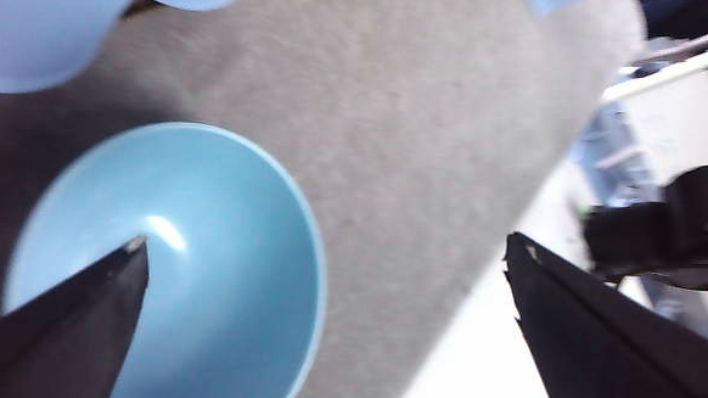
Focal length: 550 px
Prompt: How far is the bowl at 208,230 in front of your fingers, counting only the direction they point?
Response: roughly 115 millimeters

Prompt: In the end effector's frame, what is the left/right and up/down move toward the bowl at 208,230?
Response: 56 millimeters left / 65 millimeters down

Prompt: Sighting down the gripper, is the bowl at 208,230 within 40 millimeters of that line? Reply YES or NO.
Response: NO

